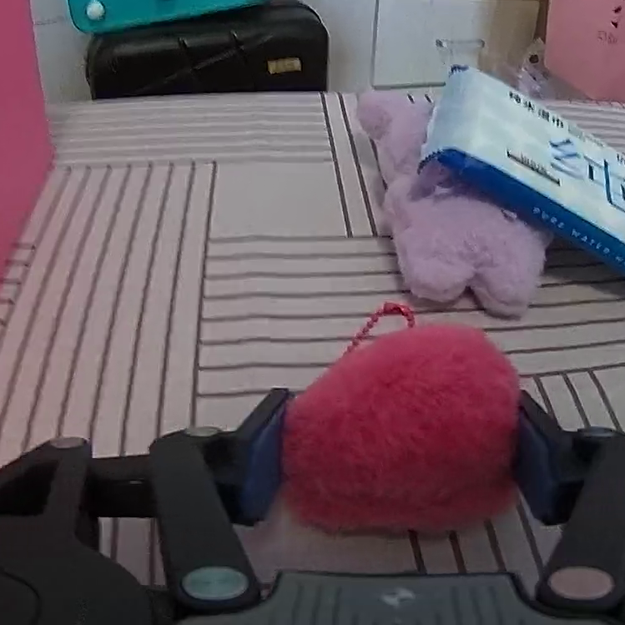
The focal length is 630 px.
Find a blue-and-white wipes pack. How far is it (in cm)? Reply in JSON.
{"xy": [508, 144], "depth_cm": 21.5}
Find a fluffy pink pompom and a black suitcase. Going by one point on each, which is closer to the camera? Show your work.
Fluffy pink pompom: at (401, 438), depth ≈ 12.9 cm
Black suitcase: at (276, 42), depth ≈ 83.2 cm
Depths: 12.9 < 83.2
Answer: fluffy pink pompom
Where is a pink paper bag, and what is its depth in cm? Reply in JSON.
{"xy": [624, 2], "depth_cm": 81.1}
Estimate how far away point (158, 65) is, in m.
0.782
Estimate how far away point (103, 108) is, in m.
0.310
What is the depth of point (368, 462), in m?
0.129
